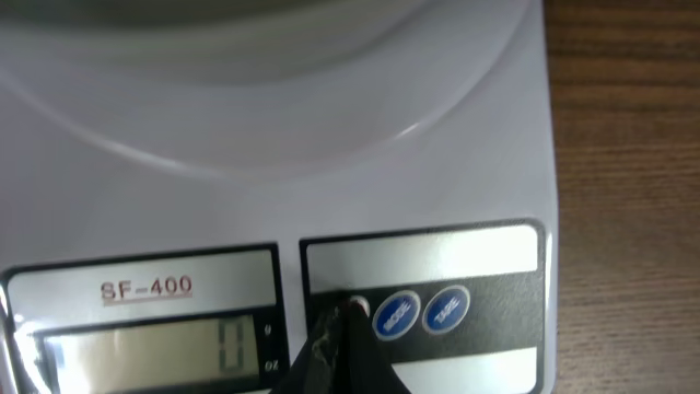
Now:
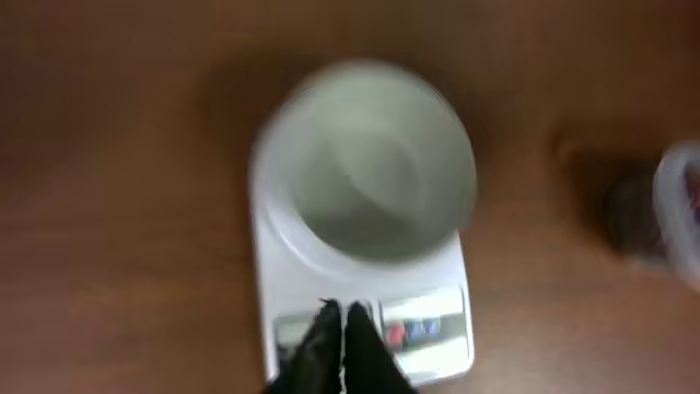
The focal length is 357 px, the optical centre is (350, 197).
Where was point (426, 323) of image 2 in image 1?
[432, 301]
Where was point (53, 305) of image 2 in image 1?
out of view
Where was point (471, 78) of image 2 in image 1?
out of view
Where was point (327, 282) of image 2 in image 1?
[151, 180]
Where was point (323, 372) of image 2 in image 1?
on the gripper
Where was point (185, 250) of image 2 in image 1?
out of view
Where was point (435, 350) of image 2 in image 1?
[455, 366]
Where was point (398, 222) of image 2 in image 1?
out of view
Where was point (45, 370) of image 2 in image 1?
out of view
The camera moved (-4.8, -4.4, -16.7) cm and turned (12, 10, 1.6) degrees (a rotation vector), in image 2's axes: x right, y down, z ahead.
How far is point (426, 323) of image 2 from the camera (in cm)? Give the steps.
Match in image 1: (432, 301)
Lens distortion: small
With the camera's turn undone = (432, 301) rotated by (-12, -10, -1.6) degrees = (376, 383)
Parallax in y = 383 - 323 = 60 px
Pixels from centre = 383 - 197 = 186 px
Depth = (focal length * move down - pixels from centre * move ahead) / parallax = (357 * (-4.4) - 186 * (-16.7)) / 60 = (-1570.8 - (-3106.2)) / 60 = 1535.4 / 60 = 25.6 cm
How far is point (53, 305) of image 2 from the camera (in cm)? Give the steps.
Match in image 1: out of view, so can't triangulate
Depth: about 22.0 cm
